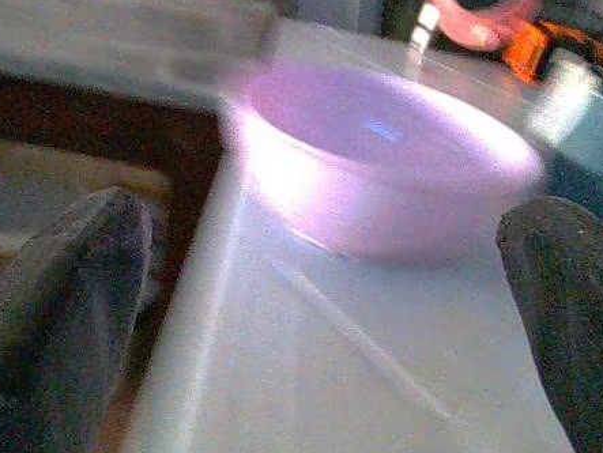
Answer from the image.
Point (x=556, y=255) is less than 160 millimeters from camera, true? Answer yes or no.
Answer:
Yes.
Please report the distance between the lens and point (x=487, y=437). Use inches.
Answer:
~7.6 inches.
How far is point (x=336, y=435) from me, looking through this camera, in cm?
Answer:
~18.0 centimeters.
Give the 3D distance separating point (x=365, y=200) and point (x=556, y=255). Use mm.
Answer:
~130 millimeters.
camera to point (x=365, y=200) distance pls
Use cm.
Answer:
~21.3 centimeters.
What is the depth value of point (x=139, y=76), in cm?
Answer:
~41.5 centimeters.
